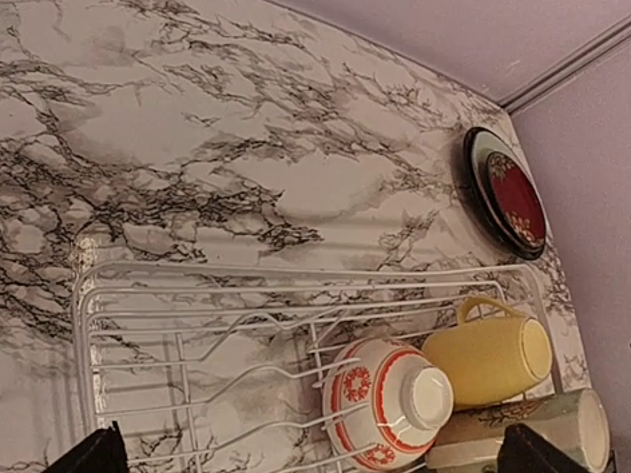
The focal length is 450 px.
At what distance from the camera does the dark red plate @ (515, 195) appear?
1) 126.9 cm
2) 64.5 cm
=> 2
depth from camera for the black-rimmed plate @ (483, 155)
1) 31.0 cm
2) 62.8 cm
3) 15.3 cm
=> 2
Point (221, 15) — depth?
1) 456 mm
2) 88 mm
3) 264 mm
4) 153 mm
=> 1
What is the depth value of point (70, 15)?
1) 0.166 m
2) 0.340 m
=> 2
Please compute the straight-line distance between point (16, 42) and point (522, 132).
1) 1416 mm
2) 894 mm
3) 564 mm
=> 2
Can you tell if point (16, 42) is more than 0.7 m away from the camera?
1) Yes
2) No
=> 2
